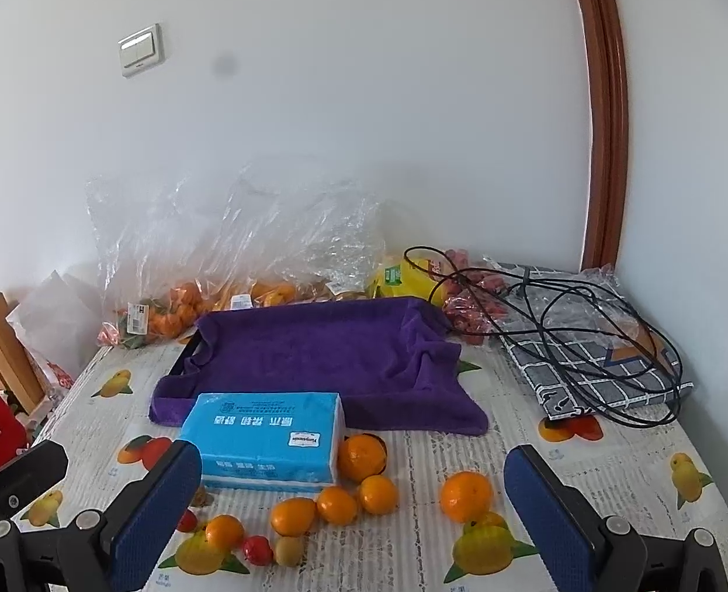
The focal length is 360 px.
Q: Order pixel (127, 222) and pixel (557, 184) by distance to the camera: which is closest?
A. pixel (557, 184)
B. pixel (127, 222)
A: B. pixel (127, 222)
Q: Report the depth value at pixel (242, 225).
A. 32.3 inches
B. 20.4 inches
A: B. 20.4 inches
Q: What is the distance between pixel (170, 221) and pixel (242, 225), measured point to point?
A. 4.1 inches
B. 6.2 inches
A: B. 6.2 inches
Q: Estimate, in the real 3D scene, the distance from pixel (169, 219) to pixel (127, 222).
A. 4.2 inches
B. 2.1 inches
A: A. 4.2 inches
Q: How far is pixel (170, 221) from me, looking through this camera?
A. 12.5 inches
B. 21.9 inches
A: B. 21.9 inches
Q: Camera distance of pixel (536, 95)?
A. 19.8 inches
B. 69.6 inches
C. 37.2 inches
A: A. 19.8 inches
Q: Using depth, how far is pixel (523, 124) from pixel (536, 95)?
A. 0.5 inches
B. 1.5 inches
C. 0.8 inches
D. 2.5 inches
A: D. 2.5 inches
